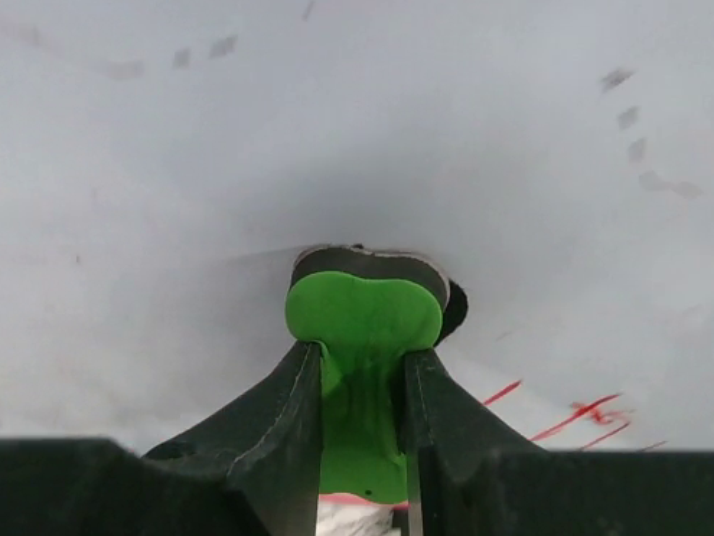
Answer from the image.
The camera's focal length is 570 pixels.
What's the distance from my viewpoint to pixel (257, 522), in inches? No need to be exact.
Roughly 3 in.

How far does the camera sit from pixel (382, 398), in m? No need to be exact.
That's 0.13 m.

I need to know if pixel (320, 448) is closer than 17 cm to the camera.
Yes

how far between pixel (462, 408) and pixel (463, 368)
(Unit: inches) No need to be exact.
About 3 in, straight-line.

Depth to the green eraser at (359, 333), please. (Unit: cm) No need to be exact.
The camera is 13 cm from the green eraser at (359, 333).

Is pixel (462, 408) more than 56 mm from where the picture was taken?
Yes

